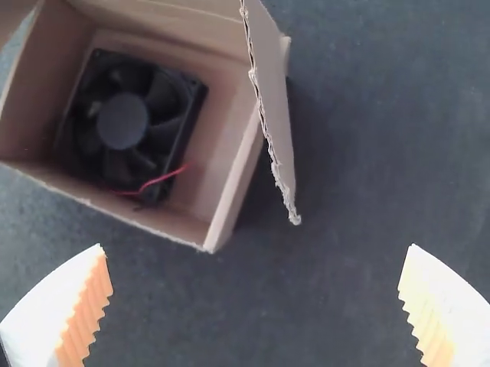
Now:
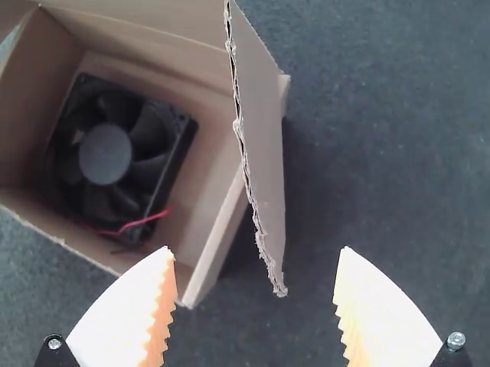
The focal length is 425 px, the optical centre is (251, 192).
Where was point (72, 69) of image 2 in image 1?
[84, 47]
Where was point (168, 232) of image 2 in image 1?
[184, 189]
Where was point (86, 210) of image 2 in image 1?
[107, 175]
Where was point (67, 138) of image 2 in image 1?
[85, 110]
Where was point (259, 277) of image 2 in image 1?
[273, 224]
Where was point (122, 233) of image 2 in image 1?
[142, 192]
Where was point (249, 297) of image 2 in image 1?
[265, 244]
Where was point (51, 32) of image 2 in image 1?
[63, 14]
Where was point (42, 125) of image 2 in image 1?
[60, 100]
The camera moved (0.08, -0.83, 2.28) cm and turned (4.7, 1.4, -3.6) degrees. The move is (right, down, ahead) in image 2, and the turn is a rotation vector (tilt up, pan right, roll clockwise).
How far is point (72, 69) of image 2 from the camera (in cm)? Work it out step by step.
Same point in image 1: (84, 47)
Lens distortion: too large to triangulate
Estimated depth ≈ 29.1 cm
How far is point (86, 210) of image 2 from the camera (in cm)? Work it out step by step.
Same point in image 1: (107, 175)
Lens distortion: too large to triangulate
Estimated depth ≈ 28.4 cm
